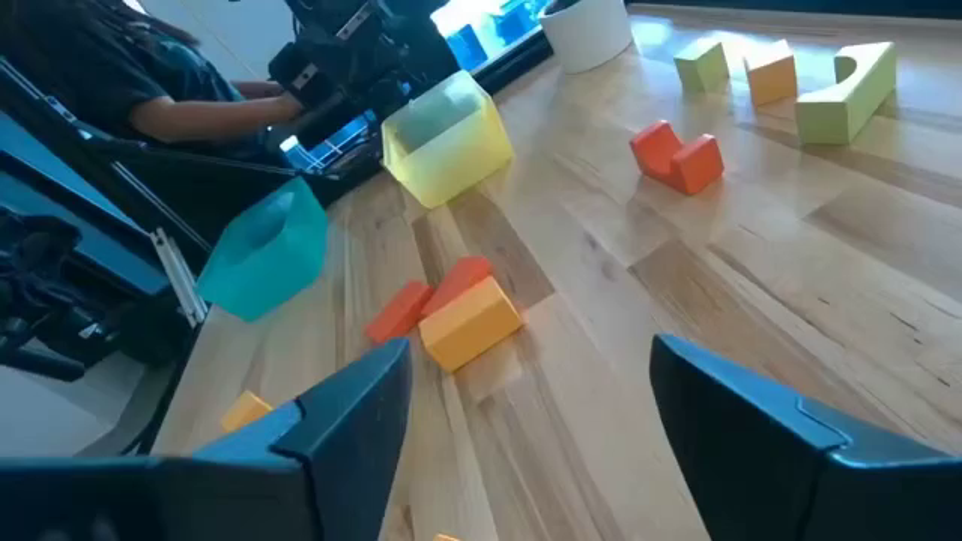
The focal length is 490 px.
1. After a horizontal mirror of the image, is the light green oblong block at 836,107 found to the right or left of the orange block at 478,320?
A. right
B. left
B
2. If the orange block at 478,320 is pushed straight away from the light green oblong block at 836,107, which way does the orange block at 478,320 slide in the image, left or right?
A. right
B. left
B
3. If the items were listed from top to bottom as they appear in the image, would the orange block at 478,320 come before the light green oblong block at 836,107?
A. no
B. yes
A
